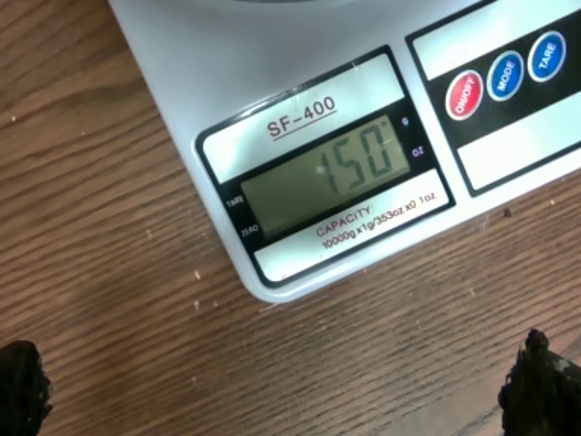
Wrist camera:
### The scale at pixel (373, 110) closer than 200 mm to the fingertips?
yes

